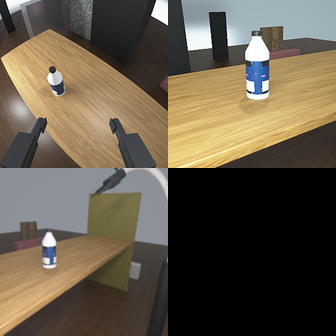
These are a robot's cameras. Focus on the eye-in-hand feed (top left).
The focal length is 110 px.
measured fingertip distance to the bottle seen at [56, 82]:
353 millimetres
